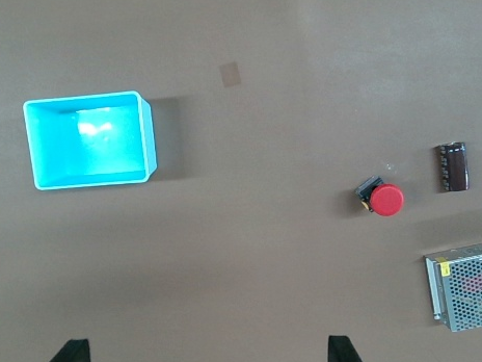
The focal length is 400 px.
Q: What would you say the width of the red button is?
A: about 1.5 in
